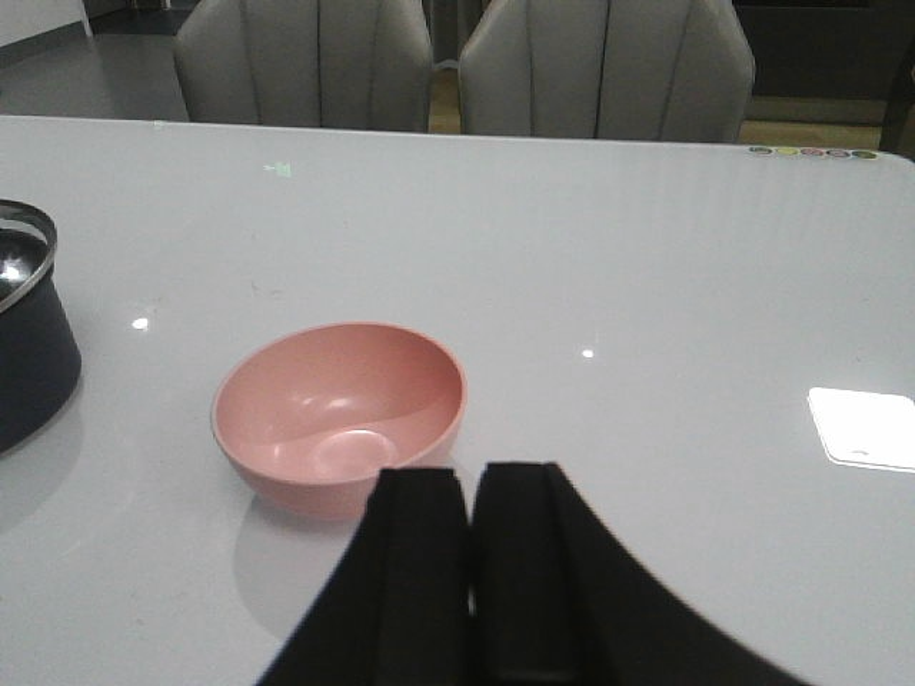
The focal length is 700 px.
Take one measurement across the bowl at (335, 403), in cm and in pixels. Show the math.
Real size ≈ 13.0 cm
Edge pixels: (241, 475), (443, 348)
Apparent size = sqrt((443 - 241)^2 + (475 - 348)^2) = 239 px
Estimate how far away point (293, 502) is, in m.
0.336
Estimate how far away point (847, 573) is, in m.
0.348
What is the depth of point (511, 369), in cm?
48.6
